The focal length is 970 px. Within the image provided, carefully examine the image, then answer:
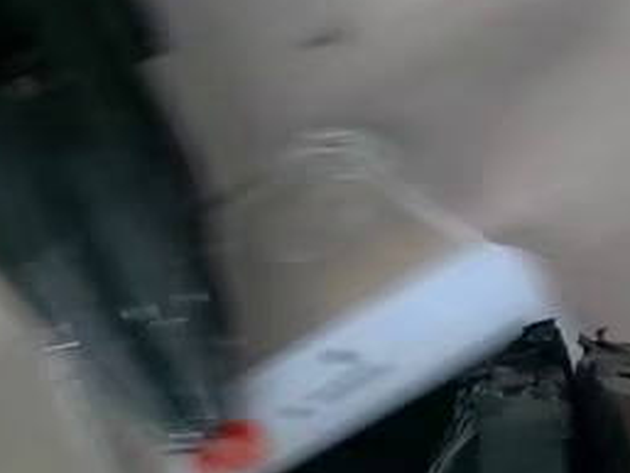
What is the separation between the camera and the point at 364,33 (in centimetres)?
17.8

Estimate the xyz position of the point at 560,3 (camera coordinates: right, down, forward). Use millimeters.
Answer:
(43, -41, 168)

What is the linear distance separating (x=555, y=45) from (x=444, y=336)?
0.07 meters

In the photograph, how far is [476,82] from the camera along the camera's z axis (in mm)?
163

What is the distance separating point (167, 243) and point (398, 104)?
58mm

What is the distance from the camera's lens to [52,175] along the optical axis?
12.9cm

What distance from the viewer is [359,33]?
0.18 meters

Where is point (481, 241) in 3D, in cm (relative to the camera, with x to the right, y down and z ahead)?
(2.4, 0.1, 13.6)

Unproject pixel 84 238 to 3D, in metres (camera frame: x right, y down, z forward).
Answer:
(-0.028, 0.000, 0.124)

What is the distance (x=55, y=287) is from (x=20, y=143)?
0.02m

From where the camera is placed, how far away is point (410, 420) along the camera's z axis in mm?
109

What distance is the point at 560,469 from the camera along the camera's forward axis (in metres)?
0.07

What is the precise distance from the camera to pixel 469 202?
14.7 centimetres

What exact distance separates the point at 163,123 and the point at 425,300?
0.04 meters

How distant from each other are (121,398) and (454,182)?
0.06 m

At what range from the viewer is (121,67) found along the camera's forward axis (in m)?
0.14

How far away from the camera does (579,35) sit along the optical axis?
0.16 meters
